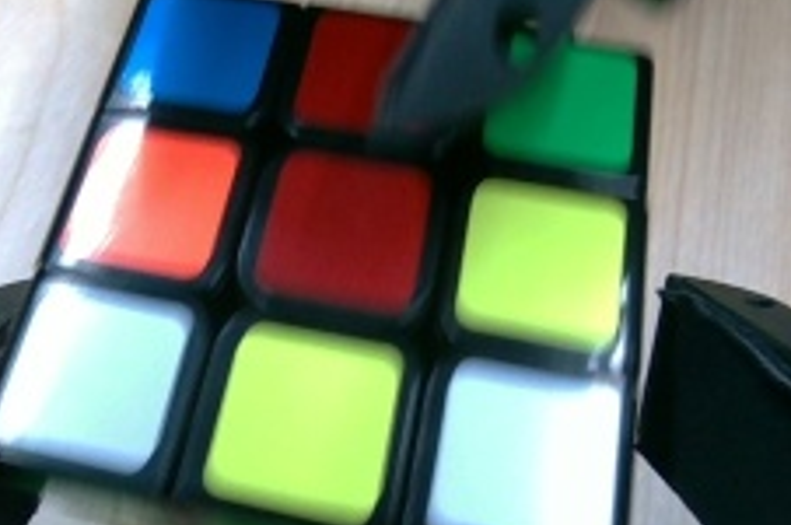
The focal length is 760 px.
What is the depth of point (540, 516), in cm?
5.6
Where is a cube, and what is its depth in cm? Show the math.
Location: (334, 295)
Opposite edges: (45, 253), (637, 338)
Span in the image = √((637 - 45)² + (338 - 253)²) = 598 px
Physical span ≈ 5.0 cm
Depth = focal length × physical span / span in the image = 760 × 5.0 / 598 = 6.4 cm
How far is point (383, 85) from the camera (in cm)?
7.1
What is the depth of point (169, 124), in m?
0.07
